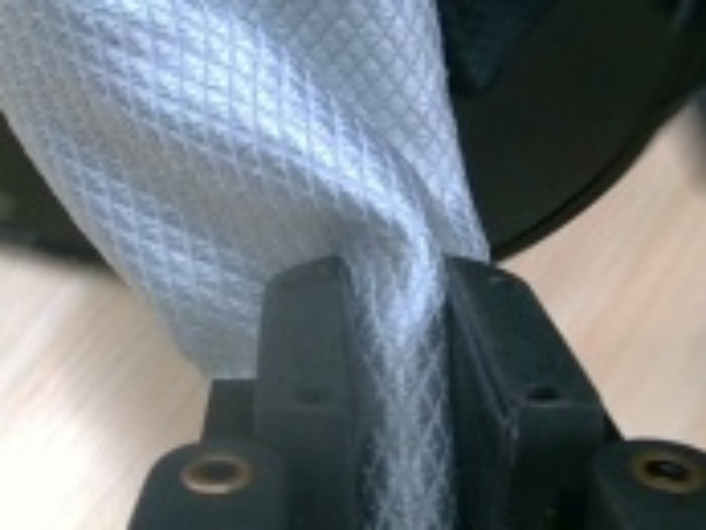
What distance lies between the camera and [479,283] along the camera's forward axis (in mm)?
95

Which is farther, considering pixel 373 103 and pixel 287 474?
pixel 373 103

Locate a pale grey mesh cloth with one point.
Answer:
(214, 50)

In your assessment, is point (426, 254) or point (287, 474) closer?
point (287, 474)

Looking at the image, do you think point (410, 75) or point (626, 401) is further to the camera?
point (626, 401)

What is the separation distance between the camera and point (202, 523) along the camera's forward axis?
63 mm

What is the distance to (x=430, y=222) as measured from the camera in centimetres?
10.1

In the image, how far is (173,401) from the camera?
17.8cm

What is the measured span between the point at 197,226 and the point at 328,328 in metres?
0.022

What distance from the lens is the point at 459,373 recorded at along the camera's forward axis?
90 millimetres

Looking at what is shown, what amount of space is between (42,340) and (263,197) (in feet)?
0.334

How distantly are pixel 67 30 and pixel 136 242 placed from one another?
0.025 metres

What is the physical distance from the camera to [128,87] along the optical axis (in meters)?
0.087

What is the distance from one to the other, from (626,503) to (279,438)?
2.8 cm

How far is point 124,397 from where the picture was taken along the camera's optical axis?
176mm

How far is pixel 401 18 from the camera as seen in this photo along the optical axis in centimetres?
9.6

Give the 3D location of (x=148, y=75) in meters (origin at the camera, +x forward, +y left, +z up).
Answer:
(0.087, 0.020, 0.019)

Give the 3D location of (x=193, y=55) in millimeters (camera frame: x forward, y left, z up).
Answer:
(88, 16, 21)
